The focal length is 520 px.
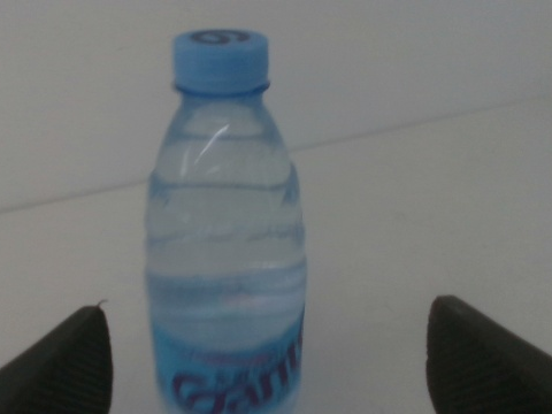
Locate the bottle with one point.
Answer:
(225, 230)

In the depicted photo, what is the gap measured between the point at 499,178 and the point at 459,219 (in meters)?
0.09

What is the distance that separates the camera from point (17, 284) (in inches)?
12.34

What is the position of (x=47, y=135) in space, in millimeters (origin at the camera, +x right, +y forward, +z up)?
(-171, 384, 54)

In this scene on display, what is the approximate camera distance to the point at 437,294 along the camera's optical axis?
1.045 ft

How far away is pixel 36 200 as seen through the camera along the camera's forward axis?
1.329ft

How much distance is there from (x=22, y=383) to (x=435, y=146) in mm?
482

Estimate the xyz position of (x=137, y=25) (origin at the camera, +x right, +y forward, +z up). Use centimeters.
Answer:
(-10.2, 38.1, 13.4)

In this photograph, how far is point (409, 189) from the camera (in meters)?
0.44

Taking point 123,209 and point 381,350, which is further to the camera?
point 123,209

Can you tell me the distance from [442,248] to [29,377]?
12.57 inches

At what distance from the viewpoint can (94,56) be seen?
1.231 feet

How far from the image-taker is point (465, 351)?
0.329 feet

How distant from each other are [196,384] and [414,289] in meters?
0.16

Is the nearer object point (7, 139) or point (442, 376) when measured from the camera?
point (442, 376)

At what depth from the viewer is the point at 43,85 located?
36.6 centimetres

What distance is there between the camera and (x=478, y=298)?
1.038 ft

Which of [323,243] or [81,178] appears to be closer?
[323,243]
